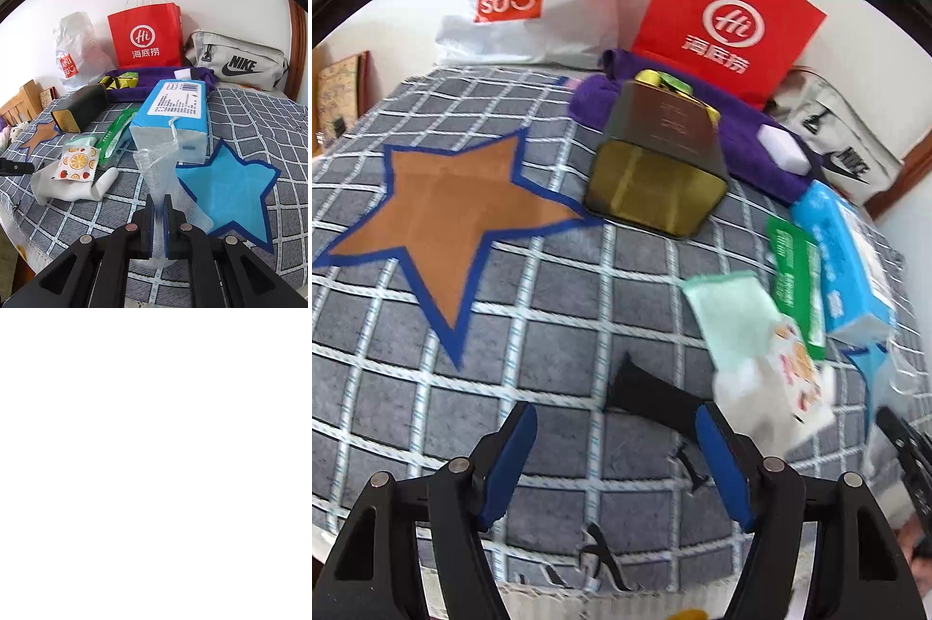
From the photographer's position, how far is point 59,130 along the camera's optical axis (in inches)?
11.82

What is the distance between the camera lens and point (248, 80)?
1.148 feet

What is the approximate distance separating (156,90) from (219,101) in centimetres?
15.8

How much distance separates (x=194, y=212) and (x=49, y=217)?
0.189 meters

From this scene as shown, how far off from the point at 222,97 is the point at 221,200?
10.55 inches

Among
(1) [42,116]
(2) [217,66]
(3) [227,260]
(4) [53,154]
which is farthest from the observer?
(1) [42,116]

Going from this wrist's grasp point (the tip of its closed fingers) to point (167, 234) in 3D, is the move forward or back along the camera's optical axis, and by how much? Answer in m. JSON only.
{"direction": "back", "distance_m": 0.056}

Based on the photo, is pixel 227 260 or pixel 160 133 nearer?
pixel 227 260

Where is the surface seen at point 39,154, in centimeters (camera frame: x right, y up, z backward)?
(-24.8, 0.1, -24.5)

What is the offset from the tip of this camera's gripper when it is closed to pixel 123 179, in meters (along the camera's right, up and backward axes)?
(-0.043, 0.012, -0.049)

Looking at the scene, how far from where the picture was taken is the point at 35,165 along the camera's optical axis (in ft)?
0.737

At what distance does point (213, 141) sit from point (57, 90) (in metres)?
0.967

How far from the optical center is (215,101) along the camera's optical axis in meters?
0.294

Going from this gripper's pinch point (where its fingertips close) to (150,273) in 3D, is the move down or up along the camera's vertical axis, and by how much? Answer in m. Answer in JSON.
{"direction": "down", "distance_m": 0.064}

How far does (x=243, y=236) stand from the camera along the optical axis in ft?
0.350

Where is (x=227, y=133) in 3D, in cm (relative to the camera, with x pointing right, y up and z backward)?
(11.8, 3.4, -21.4)

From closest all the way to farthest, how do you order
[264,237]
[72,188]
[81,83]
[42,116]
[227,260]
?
[227,260] < [264,237] < [72,188] < [42,116] < [81,83]

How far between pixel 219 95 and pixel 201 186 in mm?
265

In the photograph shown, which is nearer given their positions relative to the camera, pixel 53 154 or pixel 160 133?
pixel 160 133

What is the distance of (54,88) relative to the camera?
71.5 centimetres

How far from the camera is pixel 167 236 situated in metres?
0.070

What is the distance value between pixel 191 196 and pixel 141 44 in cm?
48.5

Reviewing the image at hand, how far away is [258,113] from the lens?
25.1cm

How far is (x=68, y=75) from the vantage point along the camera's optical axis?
43.3cm

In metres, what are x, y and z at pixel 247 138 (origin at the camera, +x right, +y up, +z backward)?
(0.148, 0.027, -0.196)

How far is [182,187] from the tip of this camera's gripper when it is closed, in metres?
0.039

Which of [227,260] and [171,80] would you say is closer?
[227,260]
